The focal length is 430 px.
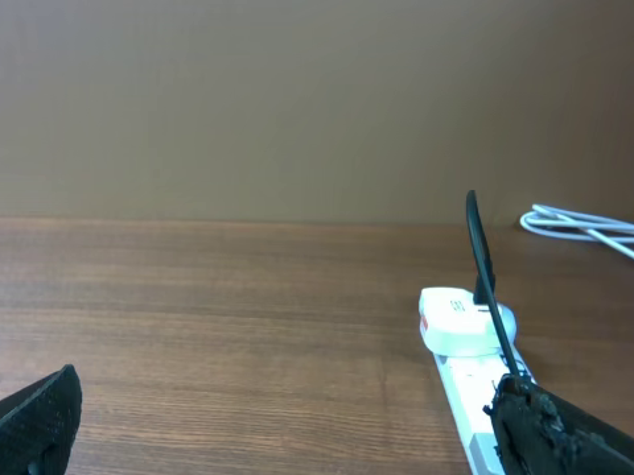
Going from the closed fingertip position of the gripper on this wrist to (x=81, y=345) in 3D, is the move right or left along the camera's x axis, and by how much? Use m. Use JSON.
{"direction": "left", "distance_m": 0.209}

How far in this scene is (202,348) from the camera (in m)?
0.380

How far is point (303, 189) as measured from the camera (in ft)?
2.037

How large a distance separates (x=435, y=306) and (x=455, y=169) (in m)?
0.312

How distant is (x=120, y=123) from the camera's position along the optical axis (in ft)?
1.875

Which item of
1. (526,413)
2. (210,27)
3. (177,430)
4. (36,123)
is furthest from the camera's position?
(36,123)

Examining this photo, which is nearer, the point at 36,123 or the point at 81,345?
the point at 81,345

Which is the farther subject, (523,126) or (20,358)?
(523,126)

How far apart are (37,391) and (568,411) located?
0.314 ft

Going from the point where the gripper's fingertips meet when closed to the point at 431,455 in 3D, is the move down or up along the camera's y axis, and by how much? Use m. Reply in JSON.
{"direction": "down", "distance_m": 0.113}

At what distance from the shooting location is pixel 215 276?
49.2cm

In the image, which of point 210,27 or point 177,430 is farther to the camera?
point 210,27

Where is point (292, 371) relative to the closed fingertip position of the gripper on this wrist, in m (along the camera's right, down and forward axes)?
(-0.014, 0.078, 0.265)

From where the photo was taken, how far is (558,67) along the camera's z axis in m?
0.553

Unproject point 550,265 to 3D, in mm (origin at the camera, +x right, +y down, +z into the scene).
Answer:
(283, 35, 541)

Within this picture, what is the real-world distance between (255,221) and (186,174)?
12.0 cm

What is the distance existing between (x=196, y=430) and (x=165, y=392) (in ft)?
0.156

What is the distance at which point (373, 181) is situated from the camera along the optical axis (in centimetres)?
61.8

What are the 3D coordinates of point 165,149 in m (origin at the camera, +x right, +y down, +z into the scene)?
(-0.214, -0.124, 0.590)

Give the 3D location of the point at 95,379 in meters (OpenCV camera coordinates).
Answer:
(-0.183, 0.117, 0.341)

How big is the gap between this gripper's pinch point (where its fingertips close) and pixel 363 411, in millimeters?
254

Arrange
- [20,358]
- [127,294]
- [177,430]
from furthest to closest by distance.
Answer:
1. [127,294]
2. [20,358]
3. [177,430]

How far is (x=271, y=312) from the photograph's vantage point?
1.424 ft

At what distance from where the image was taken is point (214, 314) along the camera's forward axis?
16.84 inches

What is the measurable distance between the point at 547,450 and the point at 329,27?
0.536 metres

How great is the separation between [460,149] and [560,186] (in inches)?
6.22

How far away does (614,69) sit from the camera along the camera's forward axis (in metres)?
0.556
